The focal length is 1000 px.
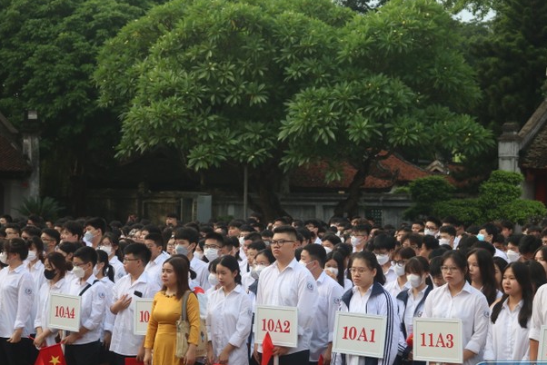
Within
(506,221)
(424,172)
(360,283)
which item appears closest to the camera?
(360,283)

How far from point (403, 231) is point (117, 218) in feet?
67.2

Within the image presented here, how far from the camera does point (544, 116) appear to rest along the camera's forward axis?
30605mm

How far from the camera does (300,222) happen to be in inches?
676

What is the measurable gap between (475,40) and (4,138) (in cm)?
1715

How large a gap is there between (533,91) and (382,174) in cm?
580

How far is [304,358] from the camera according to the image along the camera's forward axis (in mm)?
9042

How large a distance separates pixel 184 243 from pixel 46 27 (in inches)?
870

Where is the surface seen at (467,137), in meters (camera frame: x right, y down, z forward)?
(4.74, -1.10, 24.37)

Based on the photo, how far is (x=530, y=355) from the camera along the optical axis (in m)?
7.70

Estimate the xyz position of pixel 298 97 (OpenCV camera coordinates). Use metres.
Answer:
(0.59, -2.01, 23.65)

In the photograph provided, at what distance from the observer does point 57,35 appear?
3148 centimetres

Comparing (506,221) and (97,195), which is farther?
(97,195)

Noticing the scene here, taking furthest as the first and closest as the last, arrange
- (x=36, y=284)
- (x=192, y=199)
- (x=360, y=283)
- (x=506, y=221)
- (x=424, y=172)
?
(x=424, y=172)
(x=192, y=199)
(x=506, y=221)
(x=36, y=284)
(x=360, y=283)

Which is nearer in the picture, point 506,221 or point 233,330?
point 233,330

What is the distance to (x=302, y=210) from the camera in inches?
1240

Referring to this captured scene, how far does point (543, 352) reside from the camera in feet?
24.3

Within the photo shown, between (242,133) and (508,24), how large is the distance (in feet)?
43.5

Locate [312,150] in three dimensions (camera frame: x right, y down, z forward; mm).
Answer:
(933, -779, 24151)

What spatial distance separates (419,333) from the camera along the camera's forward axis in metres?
8.10

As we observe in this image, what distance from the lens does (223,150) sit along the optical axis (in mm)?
24571

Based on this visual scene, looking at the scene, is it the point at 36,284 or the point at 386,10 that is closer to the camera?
the point at 36,284

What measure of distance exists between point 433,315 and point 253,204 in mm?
20984
